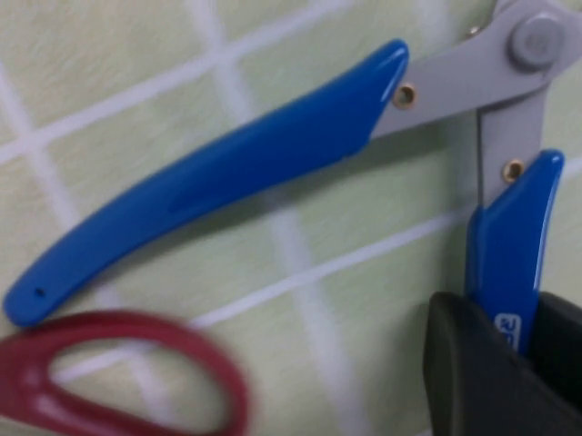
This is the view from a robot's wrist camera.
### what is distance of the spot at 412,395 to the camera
roughly 14.1 cm

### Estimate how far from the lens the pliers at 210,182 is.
roughly 11.0 cm

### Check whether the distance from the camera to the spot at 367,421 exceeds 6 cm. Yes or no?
yes

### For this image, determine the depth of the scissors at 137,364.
roughly 13.5 cm

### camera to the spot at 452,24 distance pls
roughly 11.6 cm

